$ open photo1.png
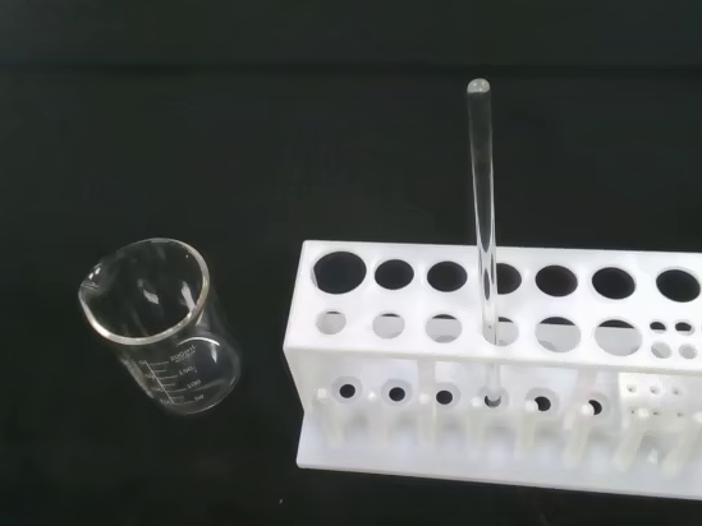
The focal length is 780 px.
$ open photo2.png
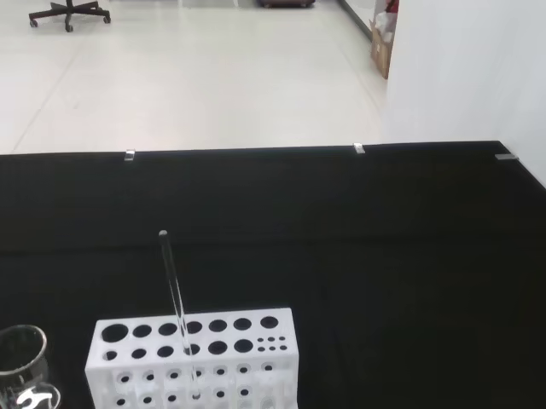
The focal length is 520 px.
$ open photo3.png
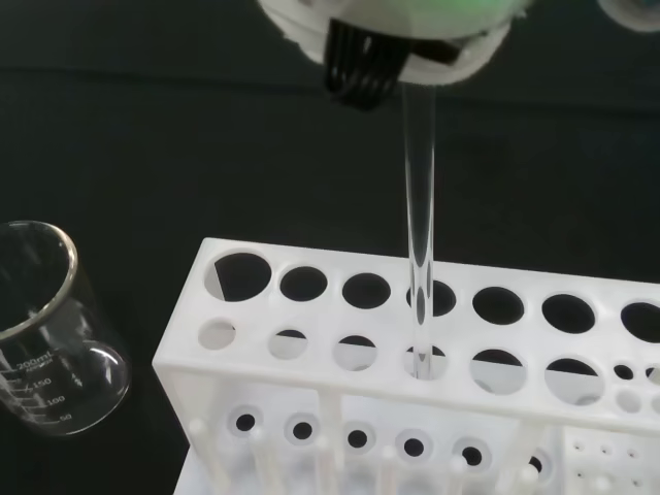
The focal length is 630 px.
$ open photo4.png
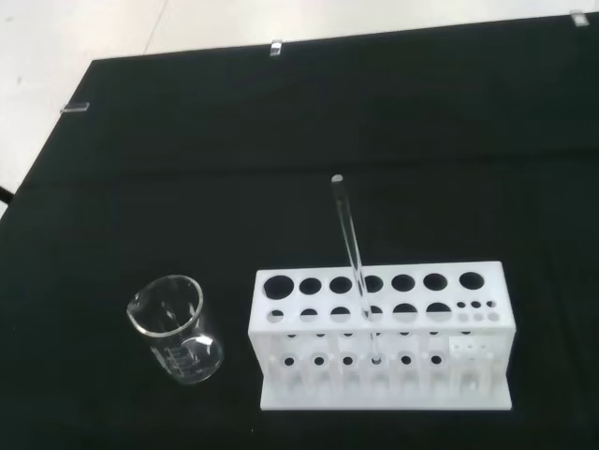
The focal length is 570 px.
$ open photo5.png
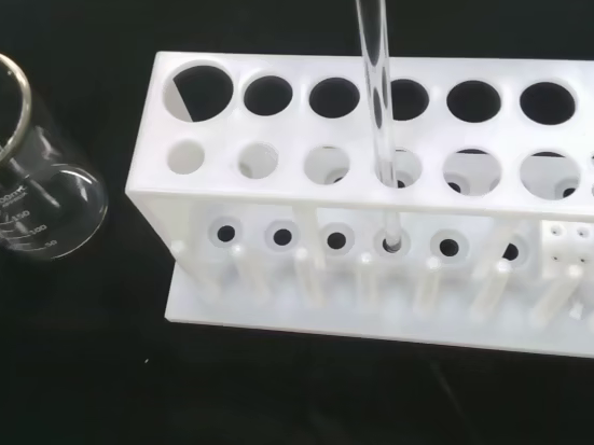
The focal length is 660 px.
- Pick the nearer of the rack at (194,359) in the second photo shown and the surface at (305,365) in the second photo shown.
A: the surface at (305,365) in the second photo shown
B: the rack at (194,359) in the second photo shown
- B
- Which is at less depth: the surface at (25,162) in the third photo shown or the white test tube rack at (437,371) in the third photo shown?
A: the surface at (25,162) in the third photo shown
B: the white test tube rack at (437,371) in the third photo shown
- B
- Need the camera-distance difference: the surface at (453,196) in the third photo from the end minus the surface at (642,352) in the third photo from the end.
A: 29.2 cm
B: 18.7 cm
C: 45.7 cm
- B
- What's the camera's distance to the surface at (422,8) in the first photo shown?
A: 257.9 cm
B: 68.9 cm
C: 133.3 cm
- B
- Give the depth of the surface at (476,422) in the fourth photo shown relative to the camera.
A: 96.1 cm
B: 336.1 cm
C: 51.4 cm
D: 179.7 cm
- C
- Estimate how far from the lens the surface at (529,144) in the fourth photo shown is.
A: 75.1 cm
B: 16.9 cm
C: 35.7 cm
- A
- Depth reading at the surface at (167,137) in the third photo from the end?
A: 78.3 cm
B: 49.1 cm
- B
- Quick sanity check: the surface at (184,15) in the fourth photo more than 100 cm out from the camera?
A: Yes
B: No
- A
